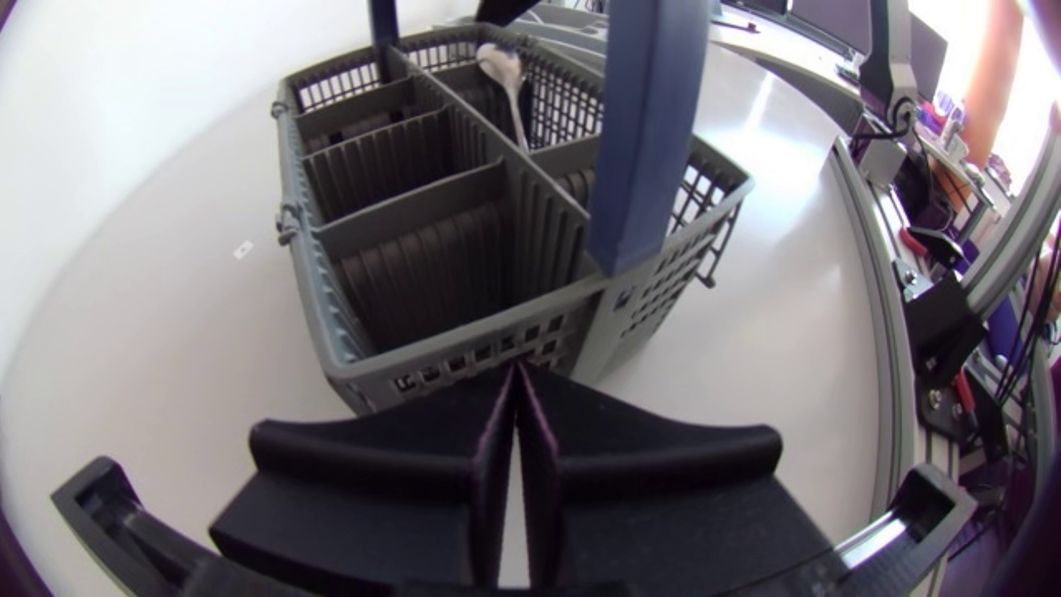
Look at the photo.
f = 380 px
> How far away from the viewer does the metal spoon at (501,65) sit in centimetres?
About 22.6 centimeters
